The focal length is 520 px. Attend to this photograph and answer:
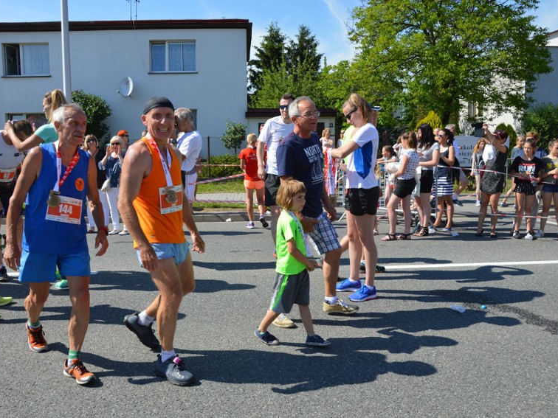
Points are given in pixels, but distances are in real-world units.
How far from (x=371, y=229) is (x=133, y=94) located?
67.5 ft

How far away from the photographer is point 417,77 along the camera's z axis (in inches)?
942

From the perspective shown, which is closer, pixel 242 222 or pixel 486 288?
pixel 486 288

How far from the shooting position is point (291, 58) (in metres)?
46.1

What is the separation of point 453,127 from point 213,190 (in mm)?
8451

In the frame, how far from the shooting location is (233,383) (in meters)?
3.54

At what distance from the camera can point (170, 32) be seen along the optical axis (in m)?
23.5

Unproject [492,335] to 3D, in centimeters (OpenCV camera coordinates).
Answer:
(180, 107, 438)

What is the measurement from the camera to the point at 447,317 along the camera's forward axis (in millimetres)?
4886

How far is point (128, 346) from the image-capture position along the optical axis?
4199mm

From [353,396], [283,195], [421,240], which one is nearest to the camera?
[353,396]

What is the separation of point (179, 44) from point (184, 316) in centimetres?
2100

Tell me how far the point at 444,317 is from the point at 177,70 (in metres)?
21.3

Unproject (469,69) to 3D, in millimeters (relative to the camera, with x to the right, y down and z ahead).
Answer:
(8509, -6220, 23242)

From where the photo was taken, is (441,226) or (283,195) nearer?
(283,195)

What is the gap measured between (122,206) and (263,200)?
24.7ft

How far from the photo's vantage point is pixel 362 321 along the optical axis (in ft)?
15.7

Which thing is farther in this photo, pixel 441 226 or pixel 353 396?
pixel 441 226

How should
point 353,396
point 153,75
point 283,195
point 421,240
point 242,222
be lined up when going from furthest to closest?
1. point 153,75
2. point 242,222
3. point 421,240
4. point 283,195
5. point 353,396

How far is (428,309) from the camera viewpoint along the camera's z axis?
16.9ft

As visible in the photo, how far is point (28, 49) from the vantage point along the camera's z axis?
24.0 meters

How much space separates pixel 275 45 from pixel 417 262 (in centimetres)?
4168

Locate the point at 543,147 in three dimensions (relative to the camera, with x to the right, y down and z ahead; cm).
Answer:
(1345, -315, 2648)
